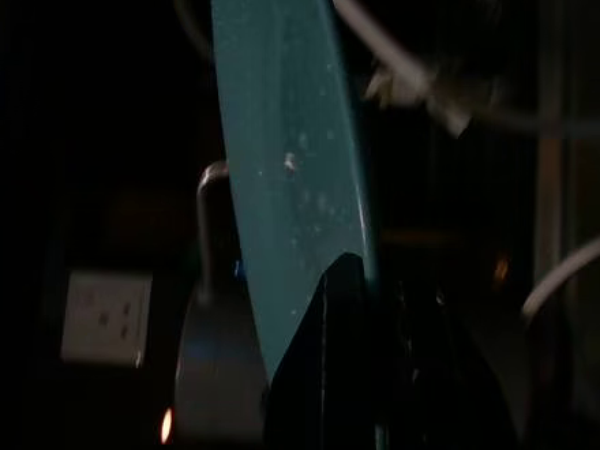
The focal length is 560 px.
[request] In this picture, how far from the camera is point x=535, y=250?
[reply] about 17.8 inches
[request] What's the depth to the plate at x=287, y=190?
[reply] about 8.2 inches
[request] Determine whether point x=57, y=280 is positioned farther from the camera than point x=233, y=63.
[reply] yes
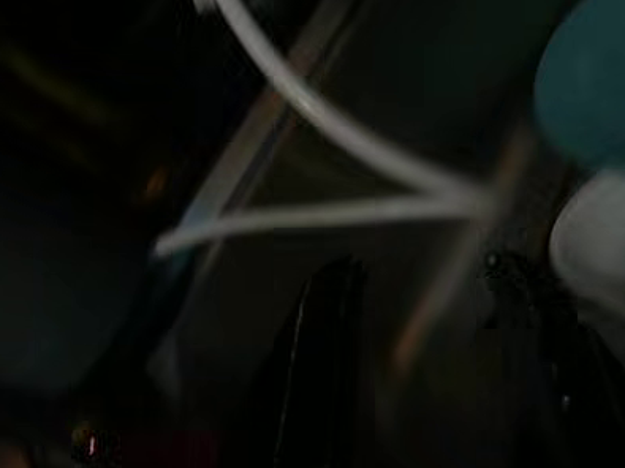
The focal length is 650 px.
[request] In this picture, how far from the camera is point x=100, y=339?
[reply] about 14.5 inches
[request] What's the depth to point x=200, y=200?
[reply] about 16.3 inches
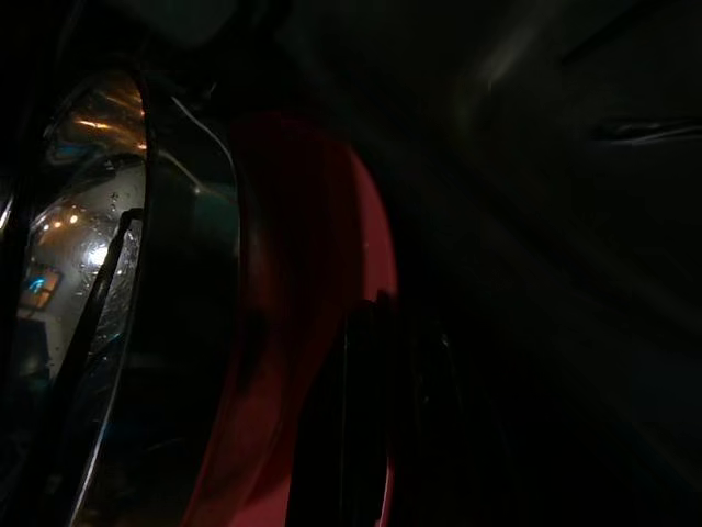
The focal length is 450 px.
[request] In this picture, how far from the camera is point x=227, y=505?
[reply] about 3.7 inches
[request] What's the depth to the shiny metal bowl at x=77, y=243?
[reply] about 7.8 inches
